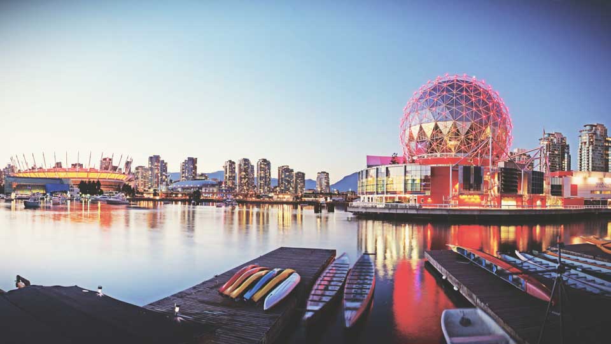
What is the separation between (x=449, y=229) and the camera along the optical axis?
4788 cm

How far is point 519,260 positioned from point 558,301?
8.49m

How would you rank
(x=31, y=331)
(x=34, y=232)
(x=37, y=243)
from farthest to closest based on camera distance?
(x=34, y=232) → (x=37, y=243) → (x=31, y=331)

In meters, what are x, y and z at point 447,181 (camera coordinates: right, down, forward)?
(26.74, 1.74, 70.25)

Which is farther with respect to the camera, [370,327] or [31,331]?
[370,327]

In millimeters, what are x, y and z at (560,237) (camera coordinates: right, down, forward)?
(28073, 7185, 40969)

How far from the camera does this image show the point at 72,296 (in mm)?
9016

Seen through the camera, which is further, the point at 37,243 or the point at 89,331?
the point at 37,243

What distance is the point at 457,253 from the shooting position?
2194 cm

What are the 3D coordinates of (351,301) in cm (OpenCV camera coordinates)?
(166, 469, 1353)

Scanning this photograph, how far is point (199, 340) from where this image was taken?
7.81m

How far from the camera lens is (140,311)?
27.7 feet

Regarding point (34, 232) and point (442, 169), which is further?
point (442, 169)

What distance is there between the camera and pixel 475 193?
69.9 meters

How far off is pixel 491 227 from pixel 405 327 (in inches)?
1746

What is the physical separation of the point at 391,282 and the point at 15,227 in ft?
154

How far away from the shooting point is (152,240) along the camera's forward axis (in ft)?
118

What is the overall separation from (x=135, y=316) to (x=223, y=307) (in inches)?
160

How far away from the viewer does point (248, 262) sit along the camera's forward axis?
19422 millimetres

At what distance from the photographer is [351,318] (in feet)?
40.7

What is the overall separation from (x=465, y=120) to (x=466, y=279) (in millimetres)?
66322

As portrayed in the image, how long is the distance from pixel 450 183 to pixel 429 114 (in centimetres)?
1717

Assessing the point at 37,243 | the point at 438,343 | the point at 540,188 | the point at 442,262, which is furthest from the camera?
the point at 540,188
